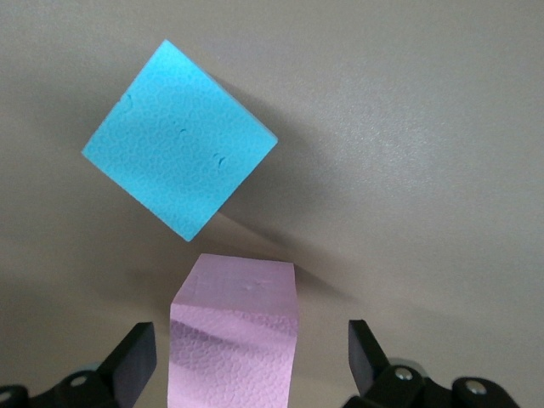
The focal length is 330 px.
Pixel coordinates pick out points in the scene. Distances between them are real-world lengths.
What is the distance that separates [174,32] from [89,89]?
0.193 ft

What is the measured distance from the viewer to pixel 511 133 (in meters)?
0.186

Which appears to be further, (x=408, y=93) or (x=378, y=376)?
(x=408, y=93)

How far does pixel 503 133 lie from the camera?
7.34 inches

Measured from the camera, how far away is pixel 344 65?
7.13 inches

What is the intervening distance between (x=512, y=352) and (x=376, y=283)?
105mm

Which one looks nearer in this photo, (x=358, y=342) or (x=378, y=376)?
(x=378, y=376)

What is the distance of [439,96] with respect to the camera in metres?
0.183

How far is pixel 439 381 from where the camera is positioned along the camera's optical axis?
0.222m

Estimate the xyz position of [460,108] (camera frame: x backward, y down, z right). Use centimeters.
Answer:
(-18.4, -5.5, 10.5)

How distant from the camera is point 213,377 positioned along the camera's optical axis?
154 millimetres

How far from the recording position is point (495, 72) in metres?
0.180

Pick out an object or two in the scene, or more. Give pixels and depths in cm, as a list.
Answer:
- loose blue block [180,174]: 13.4 cm
- loose pink block [236,341]: 15.0 cm

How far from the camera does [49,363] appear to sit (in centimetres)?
22.6

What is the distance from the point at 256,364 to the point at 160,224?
0.101 meters

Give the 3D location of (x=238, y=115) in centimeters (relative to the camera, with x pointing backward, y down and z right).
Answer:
(-13.0, -3.6, -1.4)

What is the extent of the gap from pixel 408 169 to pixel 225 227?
0.114 meters

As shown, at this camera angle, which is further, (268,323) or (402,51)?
(402,51)
